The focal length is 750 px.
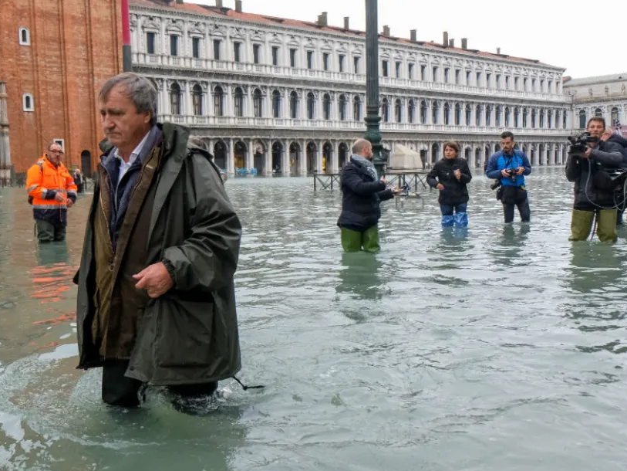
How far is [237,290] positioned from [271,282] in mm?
473

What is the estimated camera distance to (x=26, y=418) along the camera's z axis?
3.34 metres

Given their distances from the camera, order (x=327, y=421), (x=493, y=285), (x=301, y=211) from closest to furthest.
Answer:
(x=327, y=421) → (x=493, y=285) → (x=301, y=211)

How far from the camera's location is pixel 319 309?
5730 mm

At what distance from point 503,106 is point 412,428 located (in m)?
79.2

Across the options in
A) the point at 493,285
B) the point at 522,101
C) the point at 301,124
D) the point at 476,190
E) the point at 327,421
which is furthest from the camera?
the point at 522,101

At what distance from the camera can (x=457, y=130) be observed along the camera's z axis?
240ft

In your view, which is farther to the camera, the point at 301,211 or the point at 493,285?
the point at 301,211

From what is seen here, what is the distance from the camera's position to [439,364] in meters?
4.20

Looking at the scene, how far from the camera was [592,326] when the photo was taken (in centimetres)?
505

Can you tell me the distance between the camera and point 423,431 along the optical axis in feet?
10.6

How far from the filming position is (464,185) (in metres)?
11.3

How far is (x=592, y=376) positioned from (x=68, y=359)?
2900mm

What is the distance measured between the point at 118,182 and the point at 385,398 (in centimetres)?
163

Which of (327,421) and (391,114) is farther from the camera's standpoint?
(391,114)

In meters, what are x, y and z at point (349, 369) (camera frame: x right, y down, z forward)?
(0.20, 0.73, 4.11)

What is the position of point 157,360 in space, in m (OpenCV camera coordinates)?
(-0.62, 0.50, 2.93)

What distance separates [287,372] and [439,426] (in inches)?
41.2

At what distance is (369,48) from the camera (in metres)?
13.2

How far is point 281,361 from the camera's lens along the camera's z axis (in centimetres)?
428

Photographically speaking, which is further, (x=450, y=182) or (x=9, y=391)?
(x=450, y=182)

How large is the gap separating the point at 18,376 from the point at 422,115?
68.4 m

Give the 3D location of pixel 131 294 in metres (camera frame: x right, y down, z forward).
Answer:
(-0.75, 0.24, 3.06)
